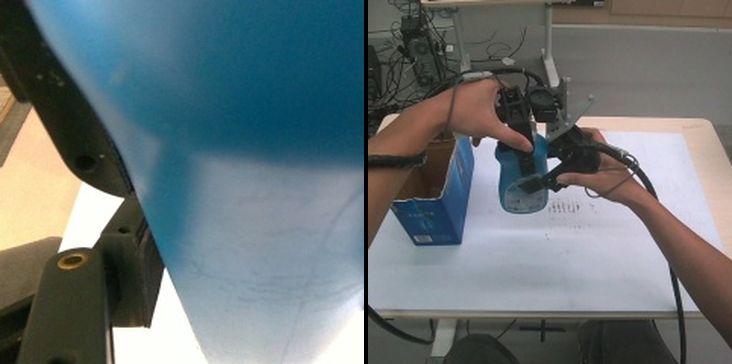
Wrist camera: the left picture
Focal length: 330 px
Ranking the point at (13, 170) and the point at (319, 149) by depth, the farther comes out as the point at (13, 170).
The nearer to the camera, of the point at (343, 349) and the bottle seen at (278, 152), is the bottle seen at (278, 152).
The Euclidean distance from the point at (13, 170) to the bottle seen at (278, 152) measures 148.9cm.
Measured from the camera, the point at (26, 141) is 146.9cm away.
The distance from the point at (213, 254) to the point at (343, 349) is 24.2cm.
